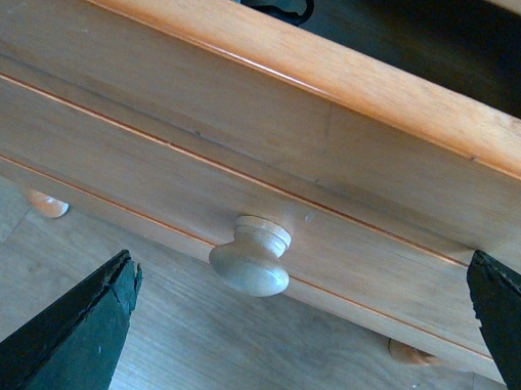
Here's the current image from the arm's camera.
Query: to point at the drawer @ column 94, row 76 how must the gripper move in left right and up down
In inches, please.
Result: Move 1.6 inches left and 1.8 inches up to align with the drawer @ column 94, row 76.
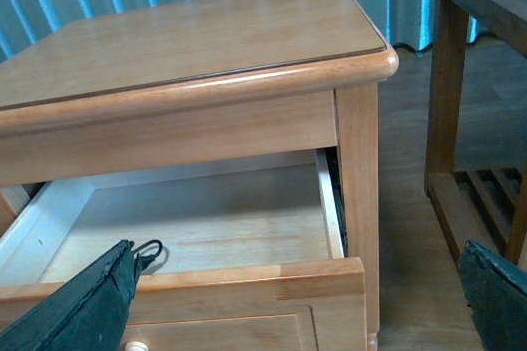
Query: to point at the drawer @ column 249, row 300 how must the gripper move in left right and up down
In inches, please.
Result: Move 0.5 inches left and 6.3 inches down to align with the drawer.
